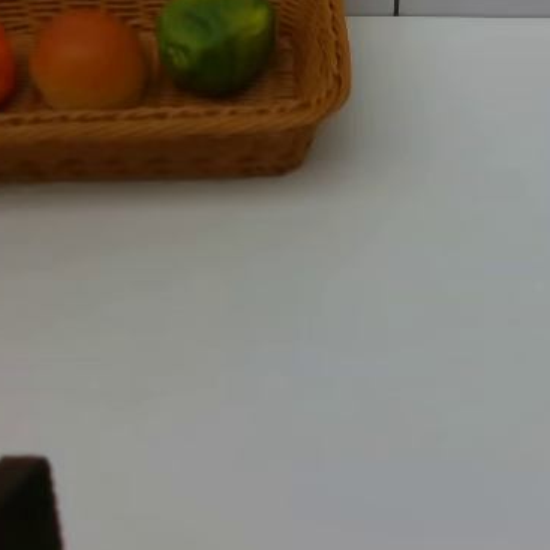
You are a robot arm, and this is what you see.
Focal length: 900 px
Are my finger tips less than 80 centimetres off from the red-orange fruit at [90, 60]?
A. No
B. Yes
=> B. Yes
